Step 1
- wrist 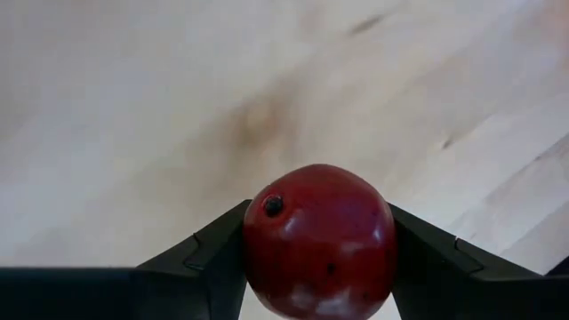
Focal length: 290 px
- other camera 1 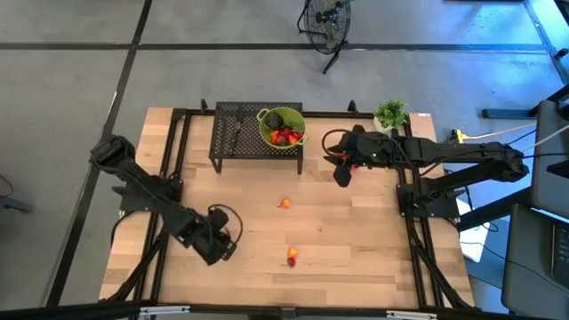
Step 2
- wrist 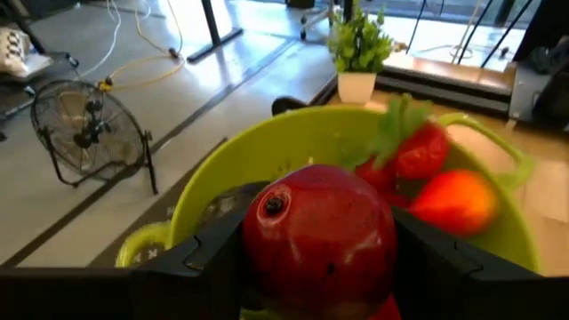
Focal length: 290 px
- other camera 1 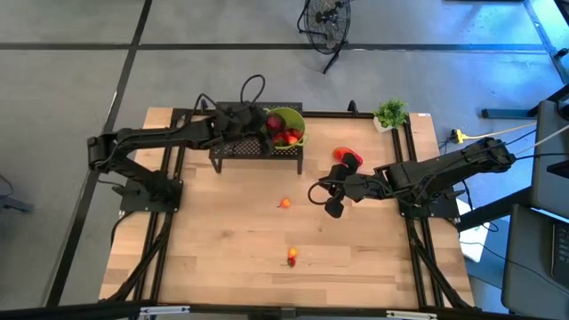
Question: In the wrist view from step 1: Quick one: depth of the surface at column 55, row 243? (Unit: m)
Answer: Somewhere near 0.143 m.

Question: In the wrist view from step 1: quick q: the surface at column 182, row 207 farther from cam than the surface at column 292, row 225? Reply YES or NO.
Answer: YES

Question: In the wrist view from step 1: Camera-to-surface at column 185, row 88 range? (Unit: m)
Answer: Somewhere near 0.143 m.

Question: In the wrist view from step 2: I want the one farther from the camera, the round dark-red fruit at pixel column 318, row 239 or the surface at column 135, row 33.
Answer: the surface at column 135, row 33

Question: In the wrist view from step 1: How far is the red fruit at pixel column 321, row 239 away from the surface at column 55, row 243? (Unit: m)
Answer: Around 0.145 m.

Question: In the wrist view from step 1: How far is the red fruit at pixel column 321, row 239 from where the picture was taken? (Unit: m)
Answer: I'd estimate 0.072 m.

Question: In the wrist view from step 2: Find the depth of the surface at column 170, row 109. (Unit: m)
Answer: 2.086 m or so.

